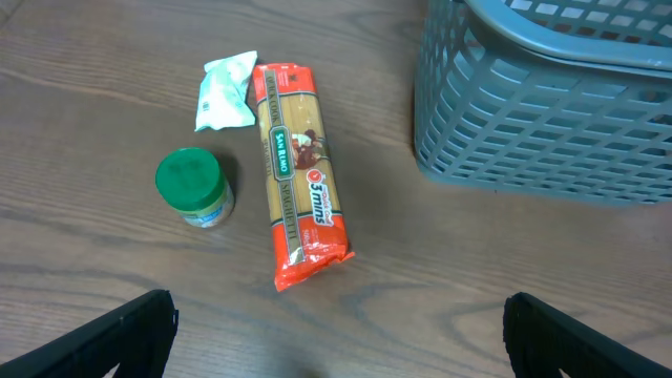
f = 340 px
> How much distance separates the camera from the spot at pixel x=395, y=161?
a) 0.093 m
b) 0.477 m
c) 0.160 m
d) 0.276 m
b)
> Need depth of the spot at pixel x=147, y=360 from the camera.
a) 0.051 m
b) 0.084 m
b)
> what is distance of the spot at pixel x=431, y=306 to the camera
a) 1.341 m
b) 0.734 m
c) 0.402 m
c)
> What's the depth to the spot at pixel x=449, y=24?
a) 0.145 m
b) 0.614 m
c) 0.071 m
d) 0.299 m
d)
